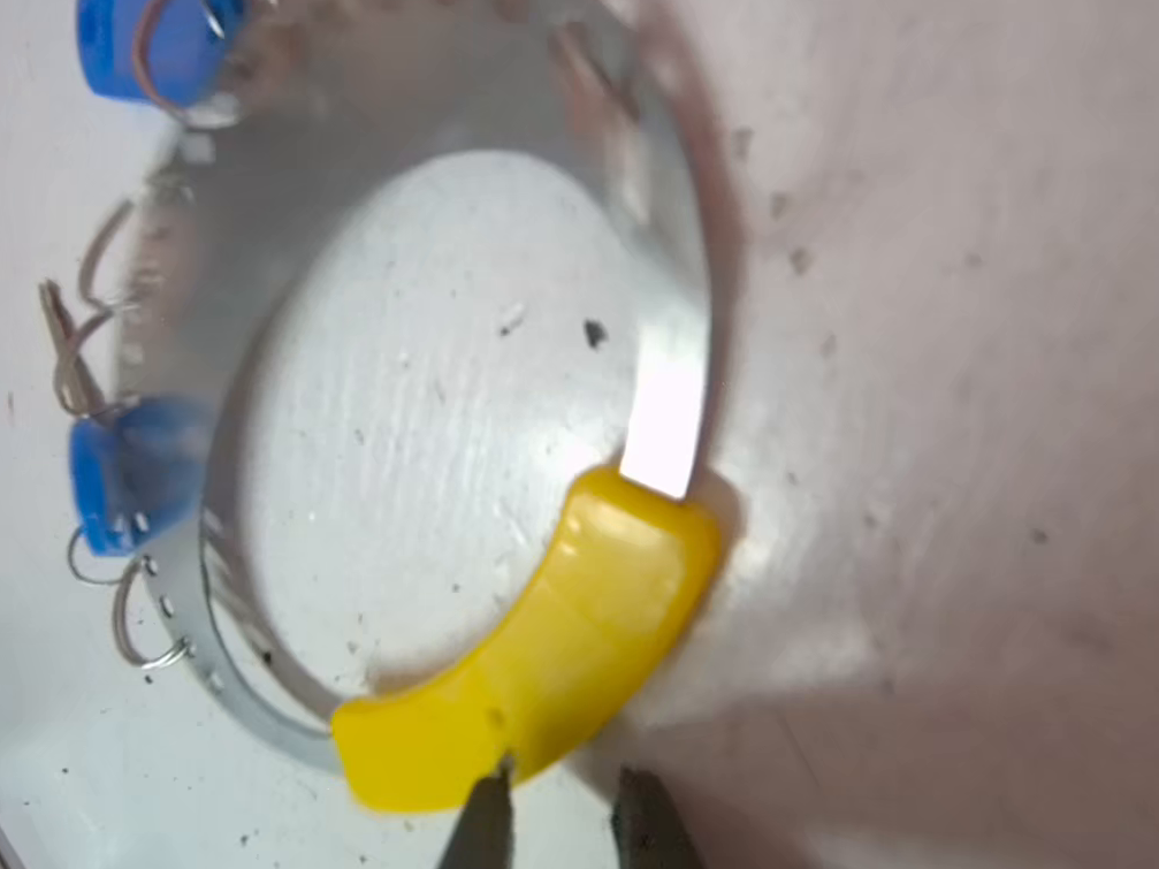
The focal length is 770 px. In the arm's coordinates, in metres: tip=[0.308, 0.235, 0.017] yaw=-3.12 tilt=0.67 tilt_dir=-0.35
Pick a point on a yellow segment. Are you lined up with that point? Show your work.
Yellow segment: at (528, 694)
Going straight down, the gripper lands at: (589, 773)
Offset right in the picture ≈ -0.006 m
Offset up in the picture ≈ 0.011 m
Picture right, in the arm's axes = (cos(yaw), sin(yaw)) = (cos(-3.12), sin(-3.12)) = (-1.000, -0.022)
Picture up, in the arm's axes = (-sin(yaw), cos(yaw)) = (0.022, -1.000)
Move = offset right * picture right + offset up * picture up = -0.006 * (-1.000, -0.022) + 0.011 * (0.022, -1.000) = (0.006, -0.011) m
New position = tip + move = (0.308, 0.235) + (0.006, -0.011) = (0.314, 0.224) m
Length of the move = sqrt(0.006^2 + (-0.011)^2) = 0.013 m
Lined up (within 0.02 m)? 0.013 < 0.02, so yes
